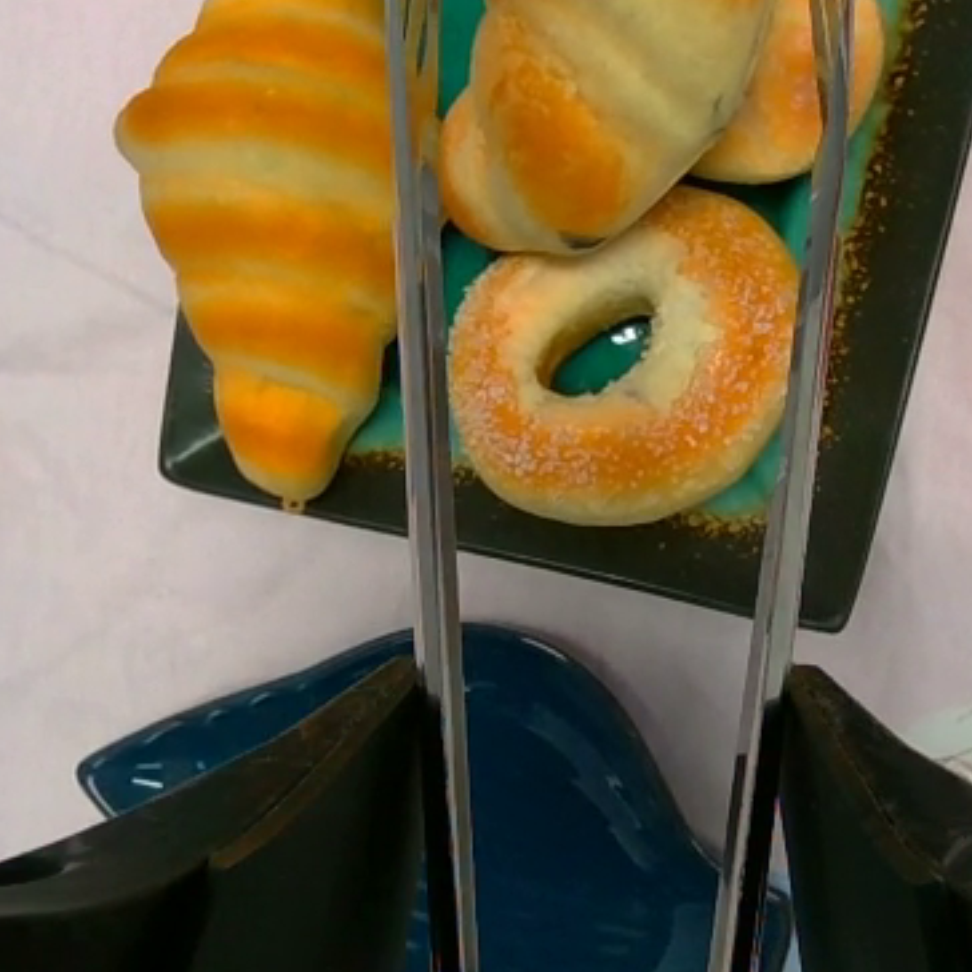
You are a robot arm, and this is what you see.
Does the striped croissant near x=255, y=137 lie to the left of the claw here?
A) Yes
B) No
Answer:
A
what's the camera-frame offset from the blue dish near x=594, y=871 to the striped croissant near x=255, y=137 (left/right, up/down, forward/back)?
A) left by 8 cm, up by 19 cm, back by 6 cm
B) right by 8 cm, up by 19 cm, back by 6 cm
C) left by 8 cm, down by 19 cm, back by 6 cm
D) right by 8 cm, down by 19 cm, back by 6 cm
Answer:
A
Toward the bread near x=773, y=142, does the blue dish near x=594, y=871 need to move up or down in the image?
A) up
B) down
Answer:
A
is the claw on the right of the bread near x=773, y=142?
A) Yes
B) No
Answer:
B
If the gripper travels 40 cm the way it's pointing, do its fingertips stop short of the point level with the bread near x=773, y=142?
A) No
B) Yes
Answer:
A
